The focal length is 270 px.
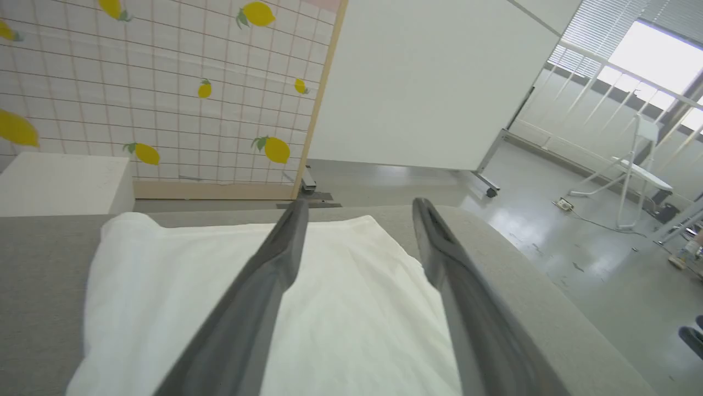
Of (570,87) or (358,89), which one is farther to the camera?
(570,87)

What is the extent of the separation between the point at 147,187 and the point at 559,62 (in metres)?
3.633

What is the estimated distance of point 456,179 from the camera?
166.4 cm

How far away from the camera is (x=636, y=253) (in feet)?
5.159

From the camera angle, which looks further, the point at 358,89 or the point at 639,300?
the point at 639,300

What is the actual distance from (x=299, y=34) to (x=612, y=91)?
336.1 centimetres

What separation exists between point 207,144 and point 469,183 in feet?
4.806

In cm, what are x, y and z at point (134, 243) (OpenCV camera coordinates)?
(-20.9, 5.3, 25.3)

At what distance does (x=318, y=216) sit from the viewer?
0.411 metres

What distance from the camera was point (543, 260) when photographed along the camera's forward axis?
3.952 feet

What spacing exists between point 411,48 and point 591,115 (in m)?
2.855

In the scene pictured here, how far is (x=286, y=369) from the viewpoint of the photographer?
21.5 cm

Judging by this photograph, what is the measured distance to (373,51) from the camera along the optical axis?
3.099 ft

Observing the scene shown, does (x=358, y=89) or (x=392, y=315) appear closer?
(x=392, y=315)

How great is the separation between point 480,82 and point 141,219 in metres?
1.361

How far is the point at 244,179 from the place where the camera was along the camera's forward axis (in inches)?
34.14

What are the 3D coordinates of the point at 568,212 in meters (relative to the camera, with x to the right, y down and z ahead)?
(1.463, 0.164, 1.775)

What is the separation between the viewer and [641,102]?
2456 millimetres

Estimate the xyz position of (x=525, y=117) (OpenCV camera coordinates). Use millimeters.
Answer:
(1998, -809, 3048)

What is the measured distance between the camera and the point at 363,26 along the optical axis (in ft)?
2.877

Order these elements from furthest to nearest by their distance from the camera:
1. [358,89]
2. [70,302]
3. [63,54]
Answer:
[358,89]
[63,54]
[70,302]

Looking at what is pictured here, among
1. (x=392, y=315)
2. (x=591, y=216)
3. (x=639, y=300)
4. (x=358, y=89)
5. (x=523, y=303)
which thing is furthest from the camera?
(x=591, y=216)

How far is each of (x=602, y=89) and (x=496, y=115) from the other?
7.246ft
